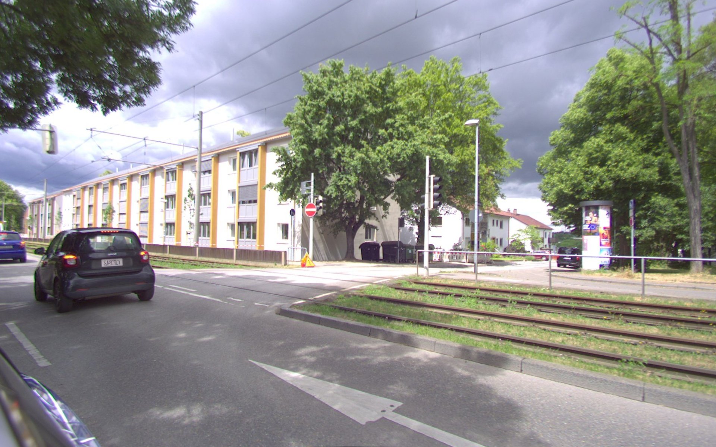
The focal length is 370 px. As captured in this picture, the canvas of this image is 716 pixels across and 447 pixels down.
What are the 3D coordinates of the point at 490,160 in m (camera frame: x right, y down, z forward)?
(11.94, -5.16, 32.11)

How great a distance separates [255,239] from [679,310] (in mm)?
23374

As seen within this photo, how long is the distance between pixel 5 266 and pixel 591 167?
99.6ft

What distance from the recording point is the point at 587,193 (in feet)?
72.8

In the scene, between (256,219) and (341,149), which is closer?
(341,149)

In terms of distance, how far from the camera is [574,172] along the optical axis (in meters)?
22.8

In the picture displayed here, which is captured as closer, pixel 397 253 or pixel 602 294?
pixel 602 294

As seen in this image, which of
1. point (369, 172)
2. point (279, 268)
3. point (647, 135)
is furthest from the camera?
point (647, 135)

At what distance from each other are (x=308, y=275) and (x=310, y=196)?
5.10 metres

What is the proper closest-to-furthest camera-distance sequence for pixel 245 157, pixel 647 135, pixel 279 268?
pixel 279 268 → pixel 647 135 → pixel 245 157

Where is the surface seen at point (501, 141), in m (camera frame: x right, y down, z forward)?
(12.95, -6.83, 32.45)

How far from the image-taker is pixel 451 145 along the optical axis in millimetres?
30939

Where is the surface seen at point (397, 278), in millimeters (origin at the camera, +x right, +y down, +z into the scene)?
(1484, 1785, 12228)

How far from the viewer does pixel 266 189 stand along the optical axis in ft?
73.4

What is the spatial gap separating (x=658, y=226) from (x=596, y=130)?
7.22 m

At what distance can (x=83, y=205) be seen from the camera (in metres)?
57.9

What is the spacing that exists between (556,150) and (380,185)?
13644 mm

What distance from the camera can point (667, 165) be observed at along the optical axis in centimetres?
2105

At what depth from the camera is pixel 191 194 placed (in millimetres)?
28579

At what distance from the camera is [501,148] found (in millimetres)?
32381

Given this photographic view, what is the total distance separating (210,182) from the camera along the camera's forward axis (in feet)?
104

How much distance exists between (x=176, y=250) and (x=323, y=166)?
11.4 m

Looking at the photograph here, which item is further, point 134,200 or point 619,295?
point 134,200
